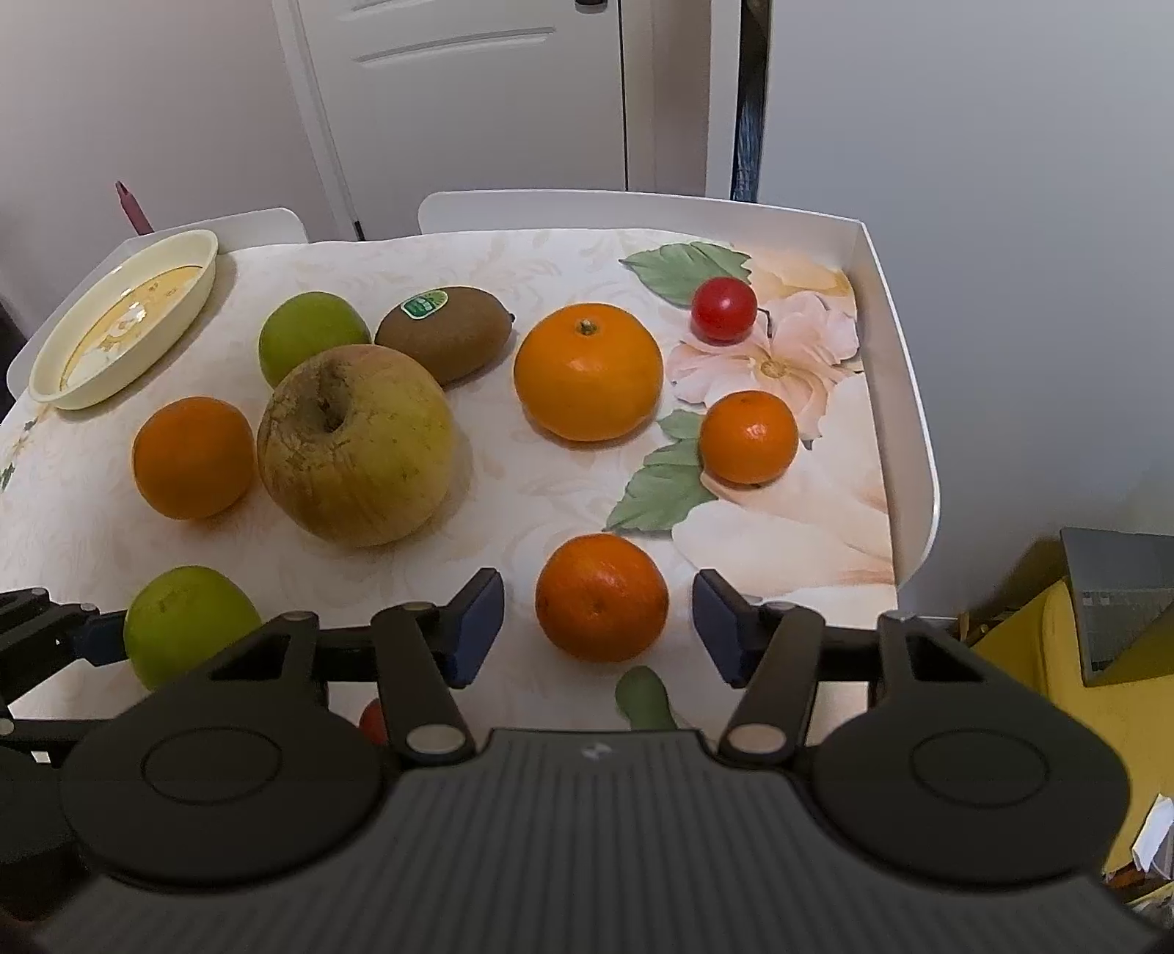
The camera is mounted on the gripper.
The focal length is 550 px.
Prompt: Looking at this photo, what's the depth of the cloth at (x=513, y=505) in millimetres? No need to be exact. Number only.
Response: 206

Prompt: Could you tell me the width of the mandarin at (x=602, y=599) in millimetres? No need to be exact. Number only.
Response: 39

Prompt: I'm about to grab the small tomato at (x=723, y=310). How wide is it in millimetres? No need to be exact. Number only.
Response: 32

Prompt: Which of the kiwi at (x=444, y=335) and the mandarin at (x=602, y=599) is at the front, depth-wise?
Response: mandarin

